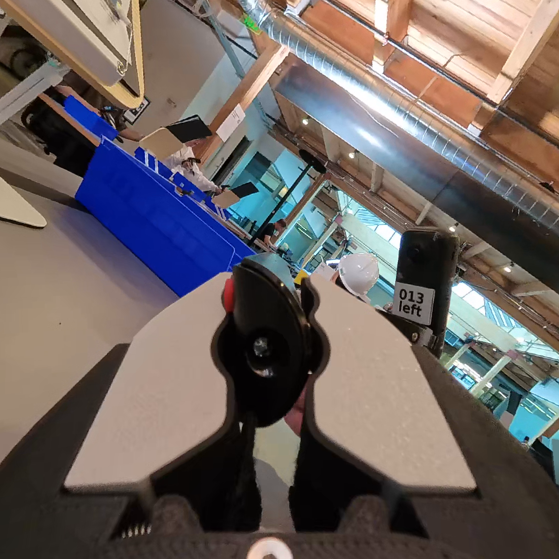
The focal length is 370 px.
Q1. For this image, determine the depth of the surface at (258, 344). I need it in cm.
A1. From the lens, the surface at (258, 344) is about 9.7 centimeters away.

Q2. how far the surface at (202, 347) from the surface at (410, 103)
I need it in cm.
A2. The Euclidean distance from the surface at (202, 347) to the surface at (410, 103) measures 435.9 centimeters.

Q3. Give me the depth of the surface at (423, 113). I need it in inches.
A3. The distance between the lens and the surface at (423, 113) is 151.8 inches.

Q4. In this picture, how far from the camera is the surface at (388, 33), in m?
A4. The surface at (388, 33) appears at a camera distance of 3.771 meters.

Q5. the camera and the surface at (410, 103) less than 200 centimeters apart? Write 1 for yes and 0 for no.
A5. 0

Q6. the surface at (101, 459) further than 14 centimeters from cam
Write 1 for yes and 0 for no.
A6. 0

